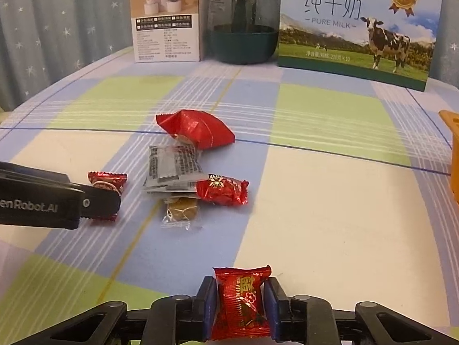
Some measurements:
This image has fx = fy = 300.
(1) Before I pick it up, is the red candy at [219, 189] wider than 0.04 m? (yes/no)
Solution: No.
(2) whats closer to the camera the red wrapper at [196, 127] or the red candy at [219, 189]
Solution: The red candy.
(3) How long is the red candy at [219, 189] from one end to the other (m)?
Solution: 0.038 m.
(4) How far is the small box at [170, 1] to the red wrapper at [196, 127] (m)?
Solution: 0.348 m.
